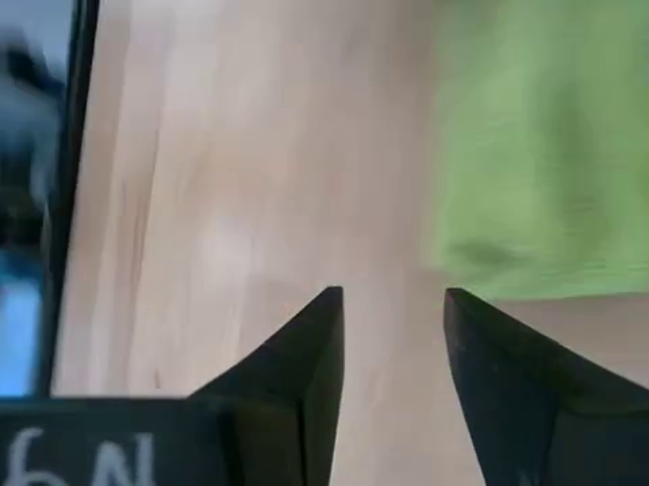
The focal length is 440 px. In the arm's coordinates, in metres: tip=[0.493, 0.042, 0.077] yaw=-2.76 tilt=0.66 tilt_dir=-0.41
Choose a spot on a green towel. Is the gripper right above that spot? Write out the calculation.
Green towel: at (609, 96)
Going straight down, the gripper lands at: (464, 305)
Offset right in the picture ~ 0.053 m
Offset up in the picture ~ 0.073 m
Picture right, in the arm's axes = (cos(yaw), sin(yaw)) = (cos(-2.76), sin(-2.76)) = (-0.928, -0.372)
Picture up, in the arm's axes = (-sin(yaw), cos(yaw)) = (0.372, -0.928)
Move = offset right * picture right + offset up * picture up = 0.053 * (-0.928, -0.372) + 0.073 * (0.372, -0.928) = (-0.022, -0.087) m
Target = tip + move = (0.493, 0.042) + (-0.022, -0.087) = (0.471, -0.045) m
Distance to move = sqrt((-0.022)**2 + (-0.087)**2) = 0.090 m
Lined up (within 0.02 m)? 0.090 >= 0.02, so no
